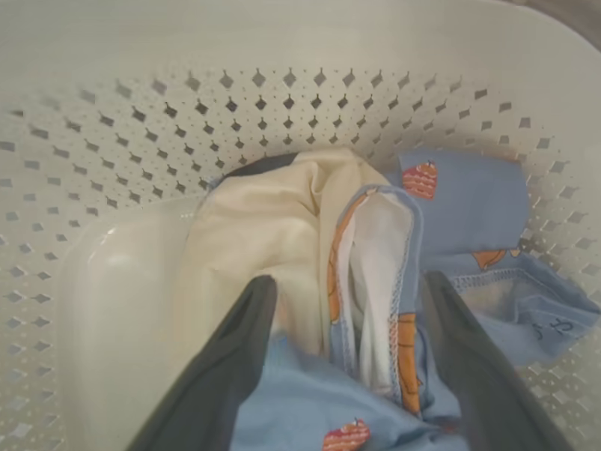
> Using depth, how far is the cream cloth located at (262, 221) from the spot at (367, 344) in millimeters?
68 millimetres or so.
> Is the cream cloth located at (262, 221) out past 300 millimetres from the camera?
no
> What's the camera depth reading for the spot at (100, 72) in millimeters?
Its depth is about 137 millimetres.
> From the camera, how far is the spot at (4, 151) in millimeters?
About 147 millimetres.
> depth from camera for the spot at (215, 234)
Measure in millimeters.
The depth is 169 millimetres.
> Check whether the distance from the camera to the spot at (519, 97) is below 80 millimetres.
no
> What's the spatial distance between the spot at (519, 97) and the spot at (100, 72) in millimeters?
Estimated: 162 millimetres.
